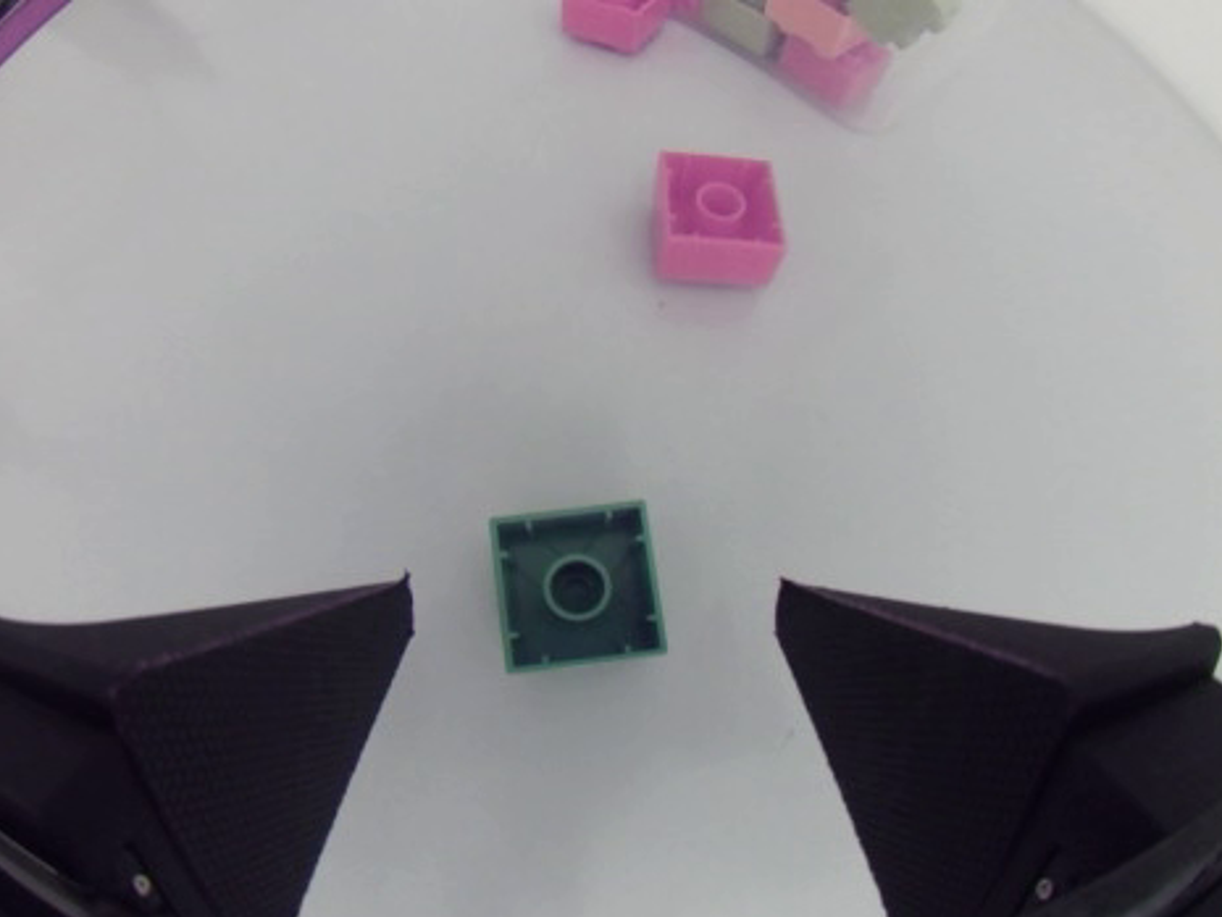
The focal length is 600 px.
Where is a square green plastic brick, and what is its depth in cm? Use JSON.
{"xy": [576, 553], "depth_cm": 12.4}
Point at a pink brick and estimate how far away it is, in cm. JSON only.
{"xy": [716, 193], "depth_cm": 14.8}
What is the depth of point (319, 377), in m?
0.148
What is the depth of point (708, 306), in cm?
15.9
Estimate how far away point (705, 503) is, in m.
0.142
